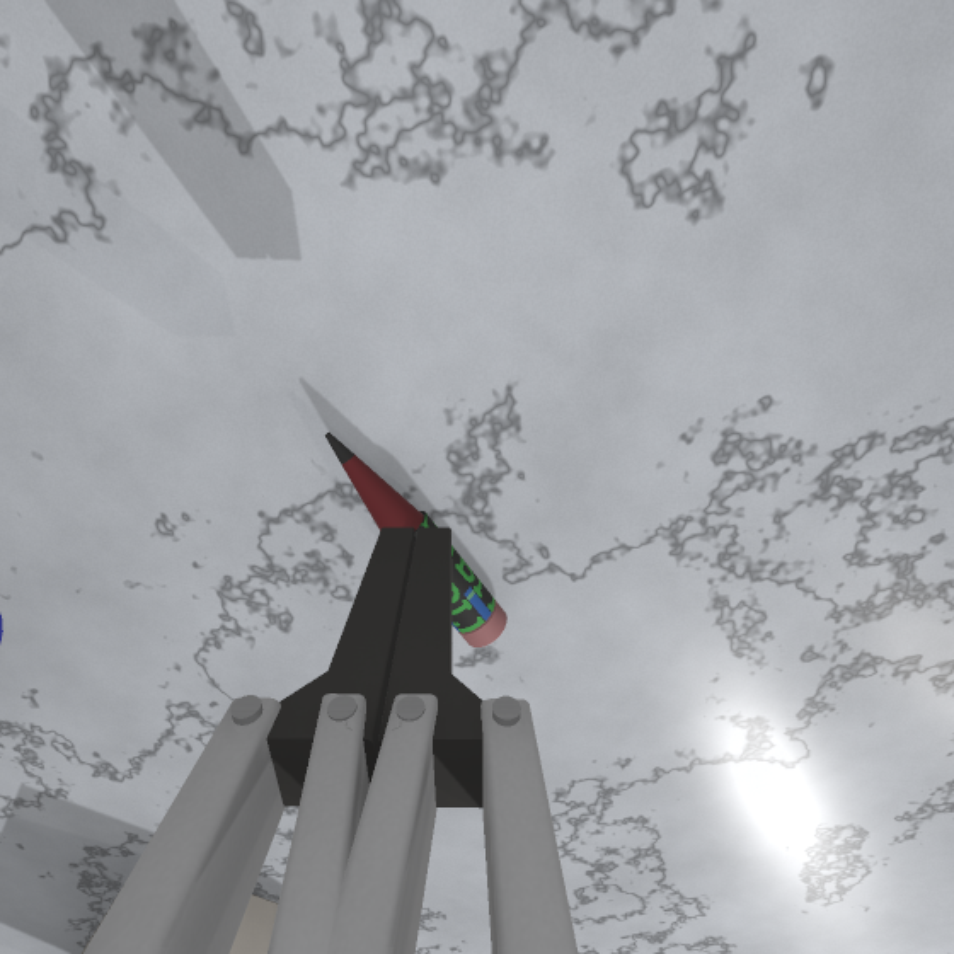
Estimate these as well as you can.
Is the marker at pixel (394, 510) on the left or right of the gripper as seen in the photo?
left
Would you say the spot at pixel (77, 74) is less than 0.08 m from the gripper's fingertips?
nope
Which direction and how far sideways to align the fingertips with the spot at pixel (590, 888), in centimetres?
right: 7.5 cm
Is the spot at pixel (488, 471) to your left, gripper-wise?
nope
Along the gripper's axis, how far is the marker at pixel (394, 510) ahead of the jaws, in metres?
about 0.035 m
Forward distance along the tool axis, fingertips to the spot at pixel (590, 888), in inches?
about 1.7 in
